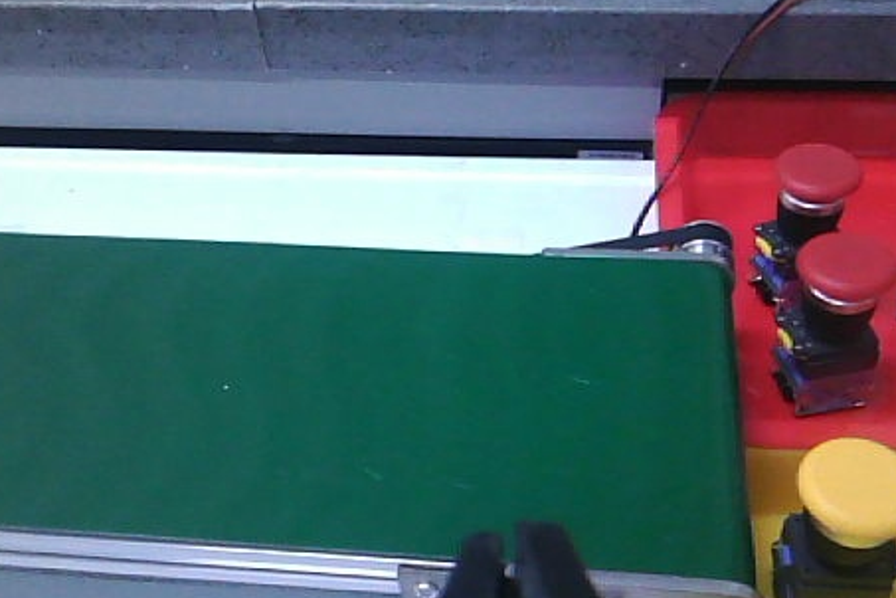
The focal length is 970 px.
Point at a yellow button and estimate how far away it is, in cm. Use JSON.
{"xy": [859, 490], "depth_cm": 30.5}
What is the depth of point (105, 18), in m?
0.520
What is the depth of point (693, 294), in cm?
38.6
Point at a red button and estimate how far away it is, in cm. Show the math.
Position in the image: (815, 173)
Endpoints: (778, 173), (861, 173)
Size in pixels = 861 − 778 = 83 px
Actual size ≈ 3.5 cm
Depth = focal length × actual size / size in pixels = 970 × 3.5 / 83 = 40.9 cm
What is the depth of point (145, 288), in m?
0.398
